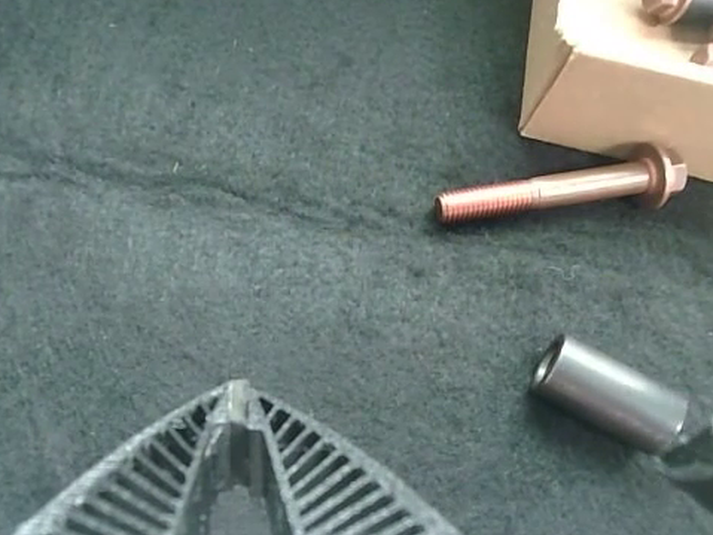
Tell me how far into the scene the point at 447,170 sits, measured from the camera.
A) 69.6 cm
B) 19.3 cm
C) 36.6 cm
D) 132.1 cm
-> B
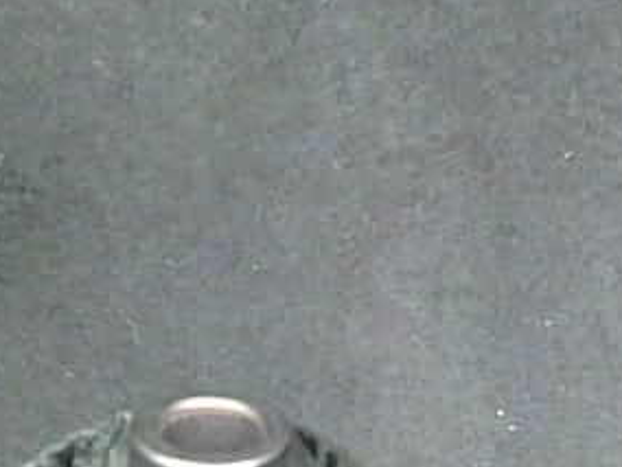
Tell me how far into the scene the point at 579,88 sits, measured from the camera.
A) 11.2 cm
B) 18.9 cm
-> B
